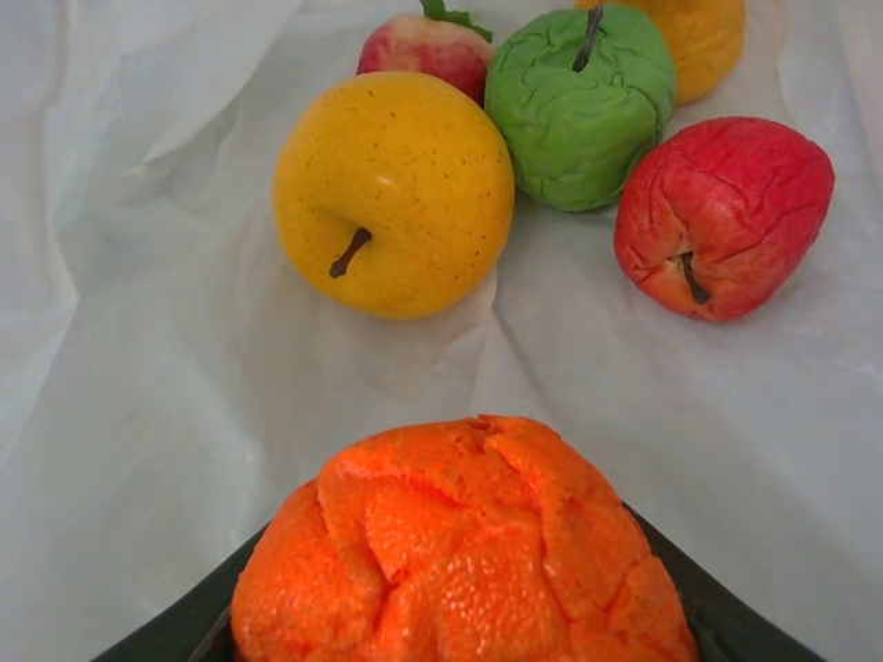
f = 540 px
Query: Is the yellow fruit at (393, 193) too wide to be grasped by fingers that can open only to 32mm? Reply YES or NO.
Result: YES
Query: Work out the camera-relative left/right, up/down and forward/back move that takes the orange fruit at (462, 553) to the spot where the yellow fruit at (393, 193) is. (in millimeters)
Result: Left 17mm; up 67mm; forward 89mm
